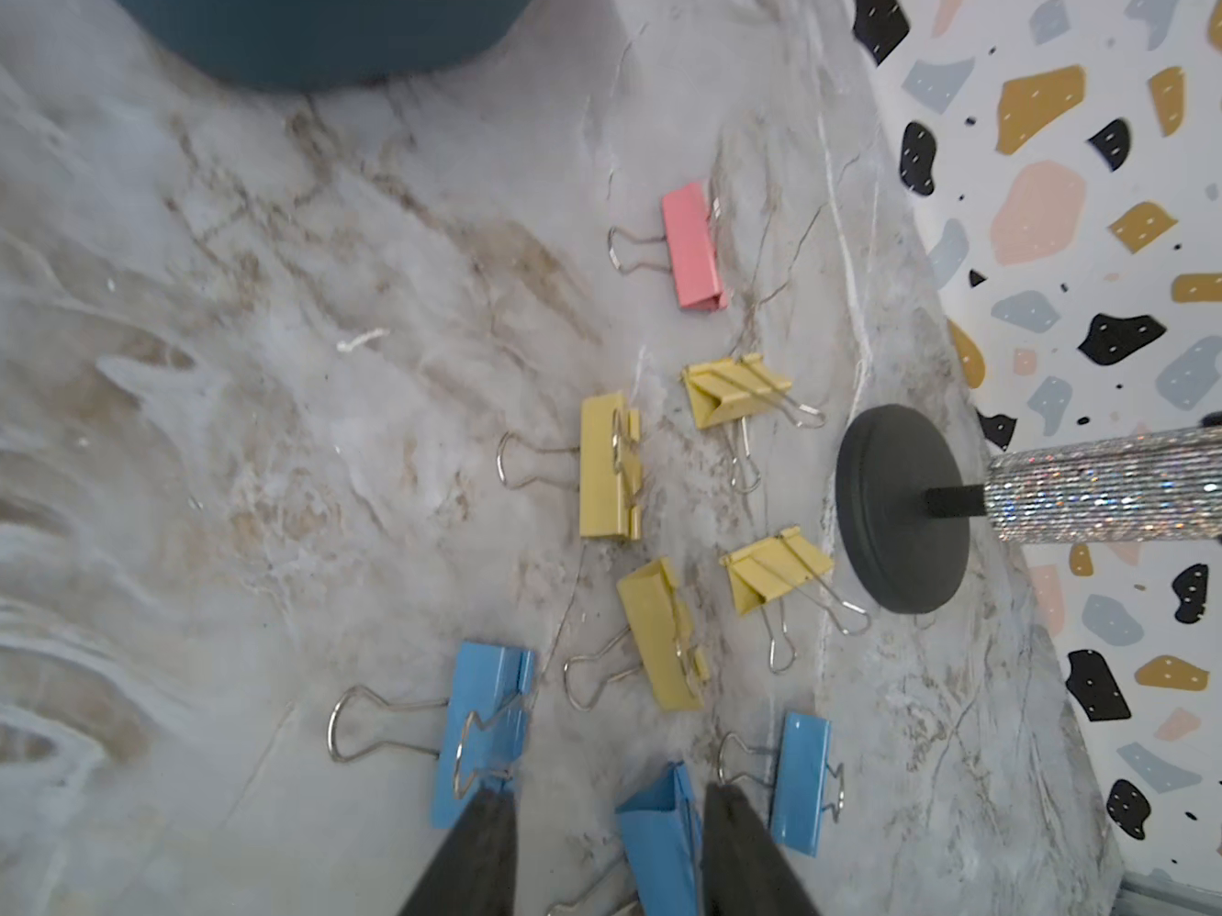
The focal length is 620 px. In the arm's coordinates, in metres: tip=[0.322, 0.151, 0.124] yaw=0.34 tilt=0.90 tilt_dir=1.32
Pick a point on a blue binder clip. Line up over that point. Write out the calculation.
Blue binder clip: pixel (479, 750)
Where the gripper would land: (393, 723)
Gap right in the picture ≈ 0.026 m
Gap up in the picture ≈ -0.008 m
Picture right, in the arm's axes = (cos(yaw), sin(yaw)) = (cos(0.34), sin(0.34)) = (0.943, 0.333)
Picture up, in the arm's axes = (-sin(yaw), cos(yaw)) = (-0.333, 0.943)
Move = gap right × picture right + gap up × picture up = 0.026 × (0.943, 0.333) + (-0.008) × (-0.333, 0.943) = (0.027, 0.001) m
Target = tip + move = (0.322, 0.151) + (0.027, 0.001) = (0.349, 0.152) m
Length of the move = √(0.027² + 0.001²) = 0.027 m
Lined up before the move (within 0.02 m)? 0.027 ≥ 0.02, so no
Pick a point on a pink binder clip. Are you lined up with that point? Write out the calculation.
Pink binder clip: pixel (688, 210)
Where the gripper would land: (393, 723)
Gap right in the picture ≈ 0.109 m
Gap up in the picture ≈ 0.200 m
Picture right, in the arm's axes = (cos(yaw), sin(yaw)) = (cos(0.34), sin(0.34)) = (0.943, 0.333)
Picture up, in the arm's axes = (-sin(yaw), cos(yaw)) = (-0.333, 0.943)
Move = gap right × picture right + gap up × picture up = 0.109 × (0.943, 0.333) + 0.200 × (-0.333, 0.943) = (0.036, 0.225) m
Target = tip + move = (0.322, 0.151) + (0.036, 0.225) = (0.358, 0.376) m
Length of the move = √(0.036² + 0.225²) = 0.228 m
Lined up (within 0.02 m)? 0.228 ≥ 0.02, so no
